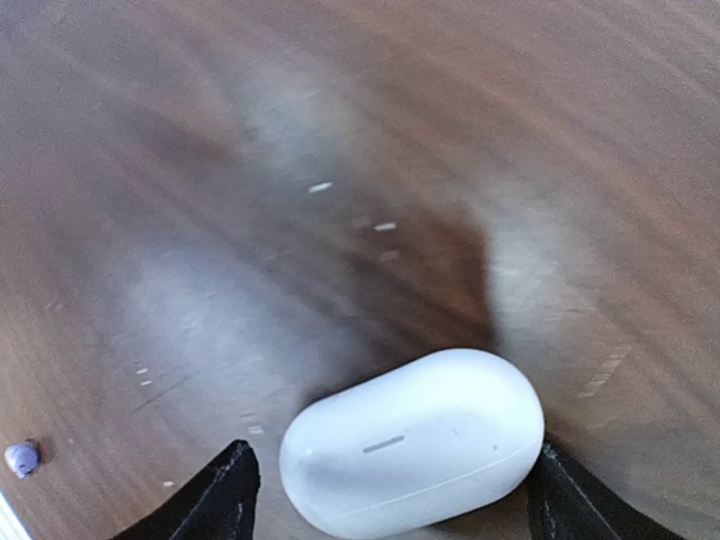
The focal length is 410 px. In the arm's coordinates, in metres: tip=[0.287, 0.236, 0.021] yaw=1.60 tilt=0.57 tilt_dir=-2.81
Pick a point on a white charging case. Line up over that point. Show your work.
White charging case: at (425, 443)
Where the gripper would land: (392, 467)
Offset right in the picture ~ 0.010 m
Offset up in the picture ~ 0.014 m
Picture right, in the arm's axes = (cos(yaw), sin(yaw)) = (cos(1.60), sin(1.60)) = (-0.029, 1.000)
Picture up, in the arm's axes = (-sin(yaw), cos(yaw)) = (-1.000, -0.029)
Move = offset right * picture right + offset up * picture up = 0.010 * (-0.029, 1.000) + 0.014 * (-1.000, -0.029) = (-0.014, 0.010) m
Target = tip + move = (0.287, 0.236) + (-0.014, 0.010) = (0.273, 0.246) m
Length of the move = sqrt((-0.014)**2 + 0.010**2) = 0.017 m
Lined up before moving (within 0.02 m)? 0.017 < 0.02, so yes
